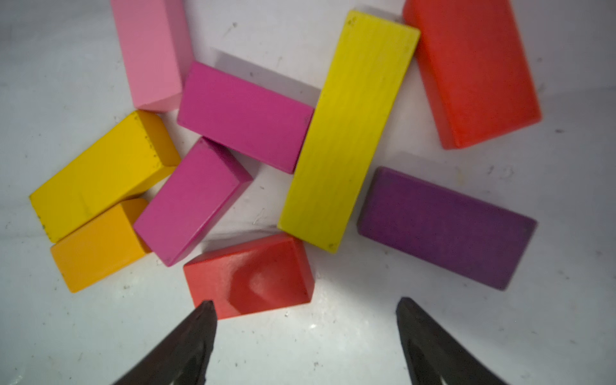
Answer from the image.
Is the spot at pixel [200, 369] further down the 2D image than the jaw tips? yes
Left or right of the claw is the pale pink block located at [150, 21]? left
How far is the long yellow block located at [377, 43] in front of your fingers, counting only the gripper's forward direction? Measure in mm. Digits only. 37
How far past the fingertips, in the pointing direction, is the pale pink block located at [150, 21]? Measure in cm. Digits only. 5.9
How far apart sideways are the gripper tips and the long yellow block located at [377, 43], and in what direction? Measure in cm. 2.8 to the right
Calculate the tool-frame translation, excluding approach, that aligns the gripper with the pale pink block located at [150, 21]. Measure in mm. 73 to the left; 108 up
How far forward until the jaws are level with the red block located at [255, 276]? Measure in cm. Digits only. 1.4
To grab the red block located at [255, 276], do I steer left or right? left
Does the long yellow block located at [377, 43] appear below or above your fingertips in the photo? above
